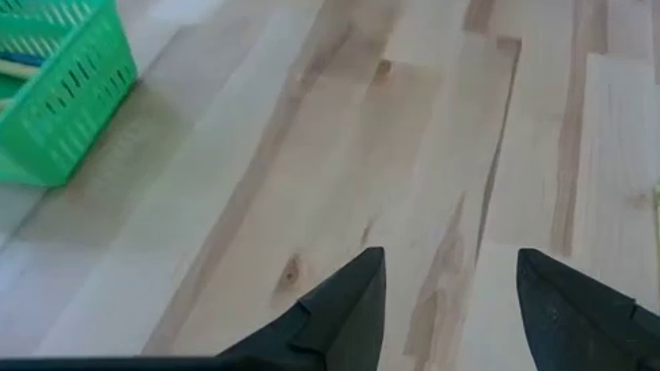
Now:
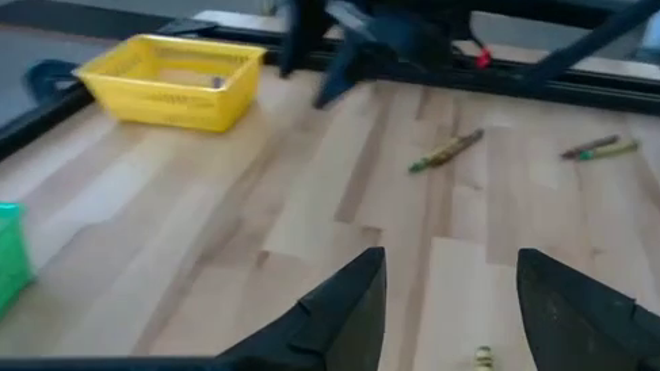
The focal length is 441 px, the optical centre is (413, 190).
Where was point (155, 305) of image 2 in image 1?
[270, 113]
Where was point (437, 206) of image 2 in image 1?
[588, 18]
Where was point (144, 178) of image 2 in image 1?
out of view
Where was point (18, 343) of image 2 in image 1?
[138, 144]
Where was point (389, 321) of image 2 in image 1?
[542, 146]
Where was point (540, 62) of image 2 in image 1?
out of view
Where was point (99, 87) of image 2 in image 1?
out of view
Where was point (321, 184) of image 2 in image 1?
out of view
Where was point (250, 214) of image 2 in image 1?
[362, 19]
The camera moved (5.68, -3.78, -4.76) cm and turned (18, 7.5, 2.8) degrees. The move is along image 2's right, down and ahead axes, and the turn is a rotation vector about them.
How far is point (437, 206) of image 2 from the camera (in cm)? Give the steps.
Same point in image 1: (588, 18)
Lens distortion: small
Without the rotation = (588, 18) rotated by (-18, -7.5, -2.8) degrees = (510, 162)
Shift in x = 510 - 437 = 73 px
Pixels from centre = 510 - 413 = 97 px
Depth = (focal length · move right - pixels from centre · move ahead) / shift = (441 · 5.68 - 97 · (-4.76)) / 73 = (2504.88 - (-461.72)) / 73 = 2966.6 / 73 = 40.6 cm
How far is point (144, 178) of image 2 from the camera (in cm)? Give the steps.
Same point in image 1: out of view, so can't triangulate
Depth by eye ≈ 39.9 cm
